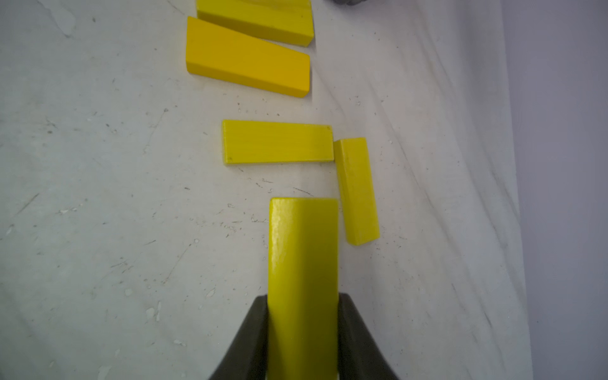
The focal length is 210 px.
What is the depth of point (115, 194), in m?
0.131
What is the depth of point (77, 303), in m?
0.122
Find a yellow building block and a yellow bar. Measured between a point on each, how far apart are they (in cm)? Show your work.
Yellow building block: at (298, 306), depth ≈ 8.4 cm
Yellow bar: at (353, 168), depth ≈ 19.5 cm
Gap in the image plane ≈ 7.8 cm
Depth gap = 19.5 - 8.4 = 11.1 cm
Distance = √(gap in the image plane² + depth gap²) = √(7.8² + 11.1²) = 13.6 cm
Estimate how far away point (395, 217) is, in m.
0.238
